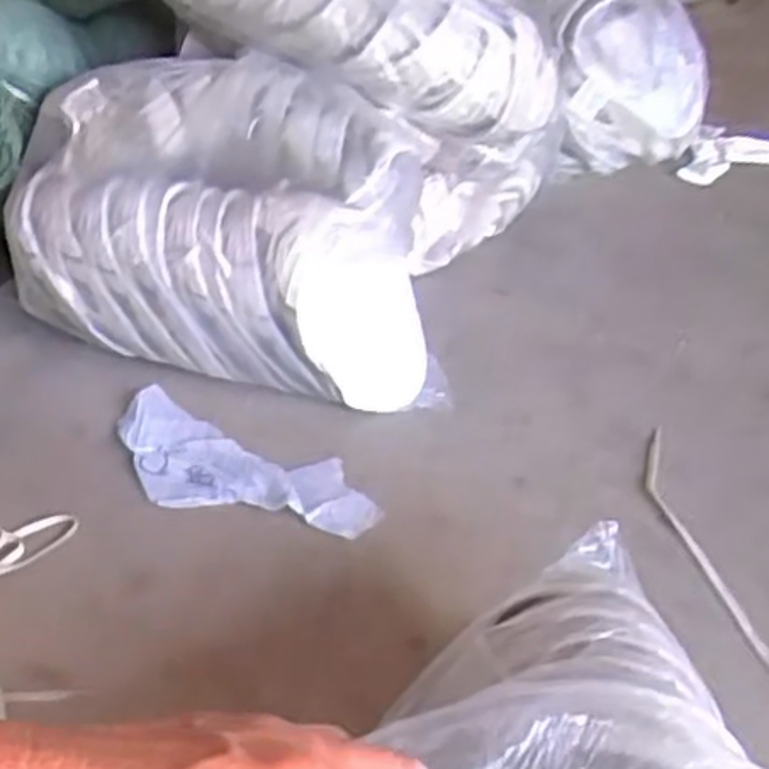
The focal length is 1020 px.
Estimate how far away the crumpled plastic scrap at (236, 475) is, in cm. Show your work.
Endpoints: (116, 423), (372, 527)
Real size ≈ 27.2 cm
Apparent size = √((372 - 116)² + (527 - 423)²) = 276 px
Depth = focal length × real size / apparent size = 1020 × 27.2 / 276 = 100.5 cm
